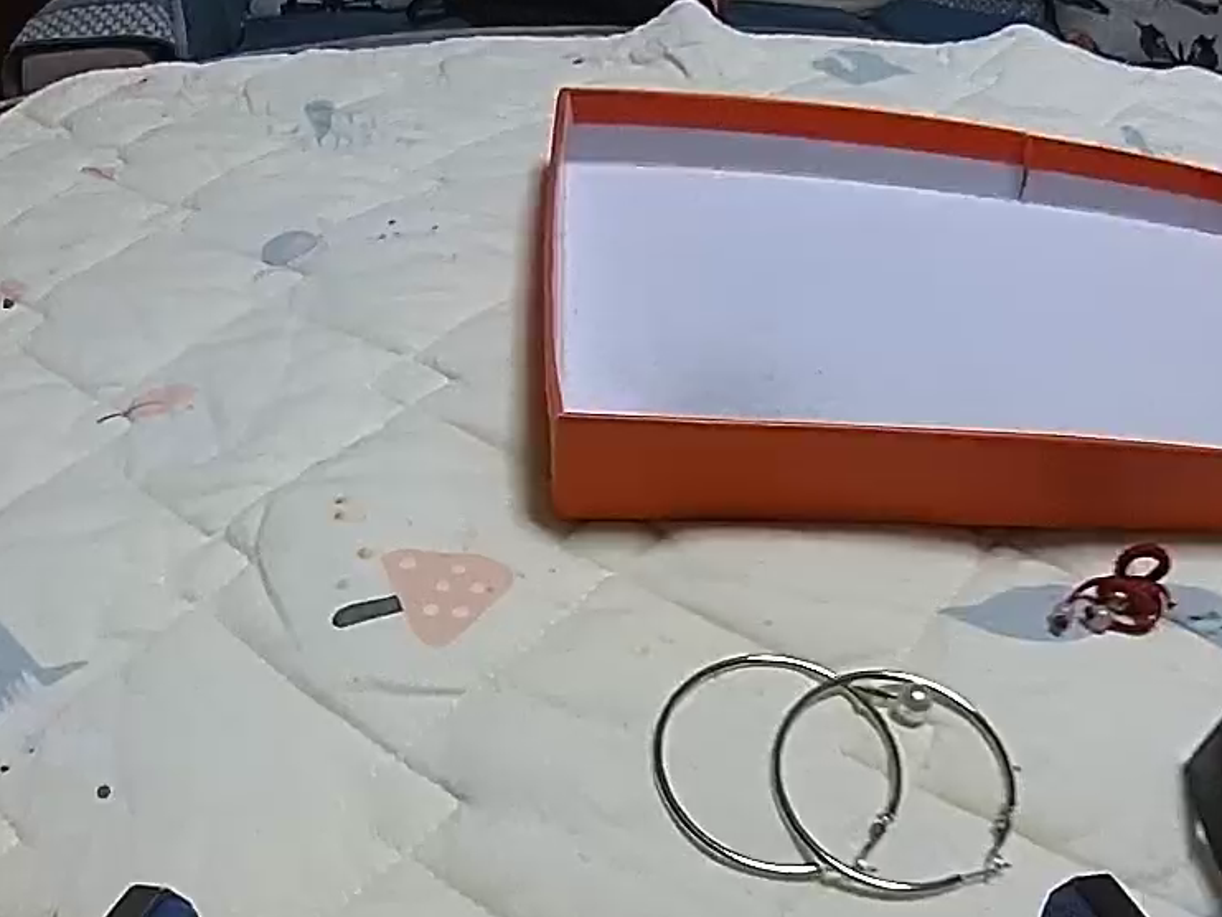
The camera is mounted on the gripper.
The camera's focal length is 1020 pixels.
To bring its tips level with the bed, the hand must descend 4.6 cm.
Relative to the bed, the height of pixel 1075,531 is 0.0 cm.
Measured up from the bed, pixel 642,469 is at 1.8 cm.
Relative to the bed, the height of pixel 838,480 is 1.6 cm.
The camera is 16.7 cm above the bed.
